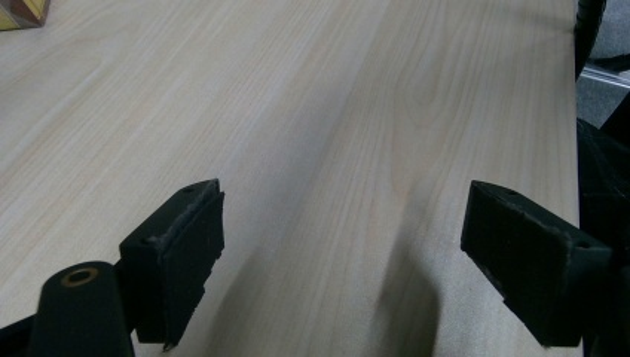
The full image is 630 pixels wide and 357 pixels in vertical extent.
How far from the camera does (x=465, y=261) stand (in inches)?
4.70

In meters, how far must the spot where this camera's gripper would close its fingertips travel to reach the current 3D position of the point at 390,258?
0.029

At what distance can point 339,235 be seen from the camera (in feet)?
0.403

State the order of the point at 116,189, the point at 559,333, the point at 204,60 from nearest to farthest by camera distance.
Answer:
the point at 559,333, the point at 116,189, the point at 204,60

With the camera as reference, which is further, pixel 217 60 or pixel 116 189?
pixel 217 60

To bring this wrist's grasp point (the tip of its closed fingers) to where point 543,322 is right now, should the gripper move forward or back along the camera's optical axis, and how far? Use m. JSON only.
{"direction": "back", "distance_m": 0.046}

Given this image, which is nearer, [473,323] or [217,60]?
[473,323]

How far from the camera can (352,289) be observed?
11.4cm

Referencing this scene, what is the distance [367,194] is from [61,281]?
0.101 m

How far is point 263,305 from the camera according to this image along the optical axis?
11.0 centimetres

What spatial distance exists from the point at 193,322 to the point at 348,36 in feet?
0.514

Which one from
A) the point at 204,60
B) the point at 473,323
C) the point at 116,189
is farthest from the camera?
the point at 204,60

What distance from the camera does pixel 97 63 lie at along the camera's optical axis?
0.537 ft

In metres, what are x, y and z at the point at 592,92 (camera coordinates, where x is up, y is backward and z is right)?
(0.274, -1.021, 0.884)

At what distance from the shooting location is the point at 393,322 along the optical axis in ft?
0.357

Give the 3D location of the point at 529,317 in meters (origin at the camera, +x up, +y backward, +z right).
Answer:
(-0.031, -0.071, 0.048)

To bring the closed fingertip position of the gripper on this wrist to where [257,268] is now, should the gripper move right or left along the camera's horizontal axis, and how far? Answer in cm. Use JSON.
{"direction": "left", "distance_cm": 3.0}

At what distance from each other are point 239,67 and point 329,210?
9.0 cm

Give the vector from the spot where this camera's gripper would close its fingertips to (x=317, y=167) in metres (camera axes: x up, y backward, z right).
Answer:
(0.012, -0.024, -0.009)

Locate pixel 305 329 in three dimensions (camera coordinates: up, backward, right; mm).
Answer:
(-50, -107, -3)

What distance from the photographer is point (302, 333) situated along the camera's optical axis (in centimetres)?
10.6

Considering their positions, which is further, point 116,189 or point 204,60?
point 204,60

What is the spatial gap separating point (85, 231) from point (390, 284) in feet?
0.377

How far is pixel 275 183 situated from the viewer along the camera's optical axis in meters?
0.133

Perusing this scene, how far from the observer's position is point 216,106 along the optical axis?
0.152 m

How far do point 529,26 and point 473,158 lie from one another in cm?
10.9

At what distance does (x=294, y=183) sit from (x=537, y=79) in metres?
0.139
